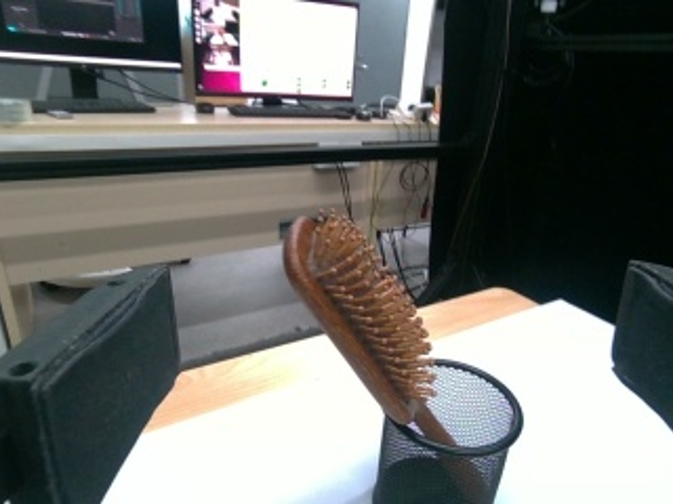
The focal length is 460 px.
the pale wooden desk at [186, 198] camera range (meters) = 1.38
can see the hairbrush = true
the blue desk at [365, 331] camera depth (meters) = not in this picture
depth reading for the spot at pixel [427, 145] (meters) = 1.37
